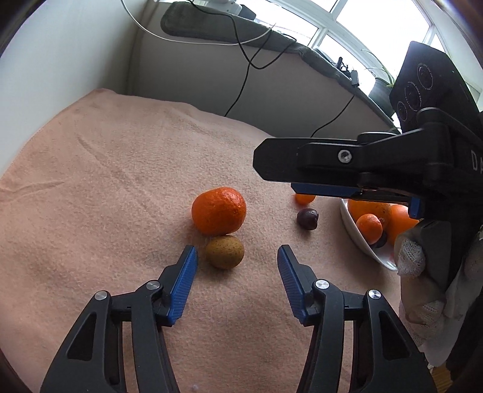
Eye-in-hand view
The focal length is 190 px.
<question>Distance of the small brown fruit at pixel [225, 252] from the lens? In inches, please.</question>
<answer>About 4.7 inches.</answer>
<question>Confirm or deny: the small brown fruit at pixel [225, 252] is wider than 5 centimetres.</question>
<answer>Nope.</answer>
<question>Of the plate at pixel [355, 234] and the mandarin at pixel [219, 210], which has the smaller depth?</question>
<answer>The mandarin is in front.</answer>
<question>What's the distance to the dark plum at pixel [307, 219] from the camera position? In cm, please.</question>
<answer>The camera is 18.1 centimetres from the dark plum at pixel [307, 219].</answer>
